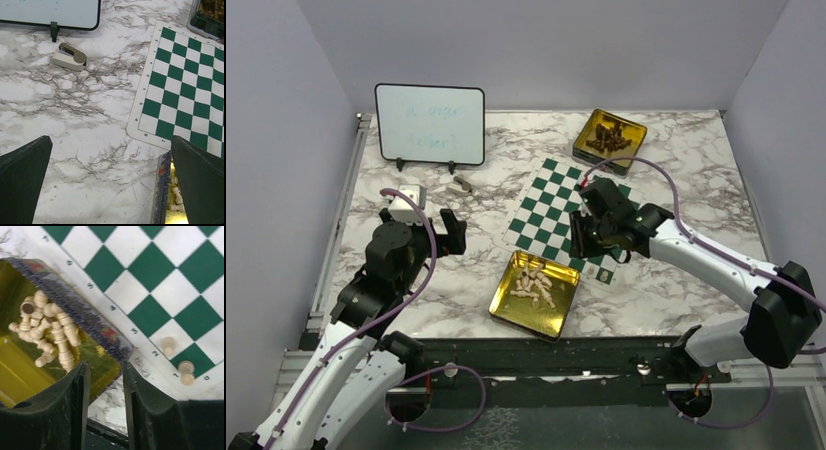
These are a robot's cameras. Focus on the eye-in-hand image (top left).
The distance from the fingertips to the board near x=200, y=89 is 382mm.
